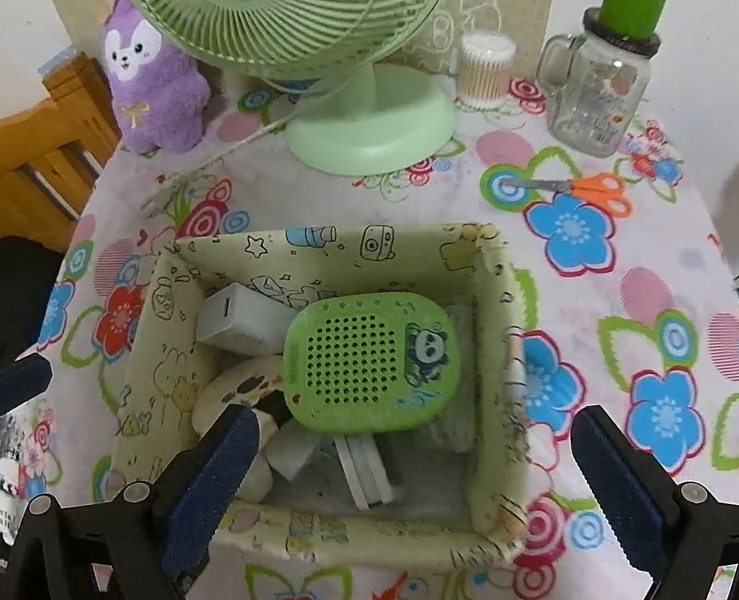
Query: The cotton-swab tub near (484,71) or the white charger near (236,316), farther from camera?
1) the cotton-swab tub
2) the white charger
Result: 1) the cotton-swab tub
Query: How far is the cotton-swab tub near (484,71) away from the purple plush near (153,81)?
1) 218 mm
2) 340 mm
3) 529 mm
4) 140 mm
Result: 2) 340 mm
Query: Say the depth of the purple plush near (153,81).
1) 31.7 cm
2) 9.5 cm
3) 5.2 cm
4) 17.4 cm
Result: 1) 31.7 cm
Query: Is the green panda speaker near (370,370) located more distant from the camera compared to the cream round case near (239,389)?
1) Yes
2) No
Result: 2) No
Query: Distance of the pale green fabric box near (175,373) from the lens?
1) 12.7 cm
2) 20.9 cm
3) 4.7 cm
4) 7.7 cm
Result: 2) 20.9 cm
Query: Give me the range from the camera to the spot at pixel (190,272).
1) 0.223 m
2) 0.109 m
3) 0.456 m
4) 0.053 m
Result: 1) 0.223 m
